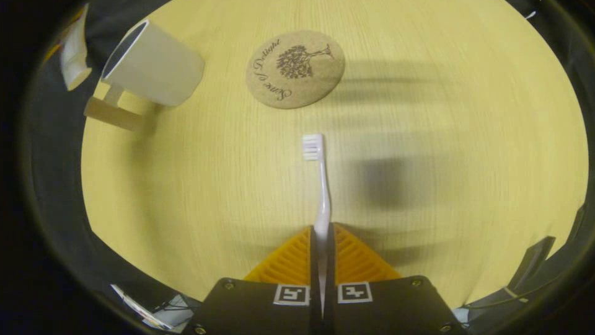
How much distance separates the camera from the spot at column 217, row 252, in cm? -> Close to 17.8cm.
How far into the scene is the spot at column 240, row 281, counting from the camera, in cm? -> The camera is 7.8cm from the spot at column 240, row 281.
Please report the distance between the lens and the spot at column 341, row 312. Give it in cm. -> Roughly 5.6cm from the viewpoint.
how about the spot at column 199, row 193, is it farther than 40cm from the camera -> no
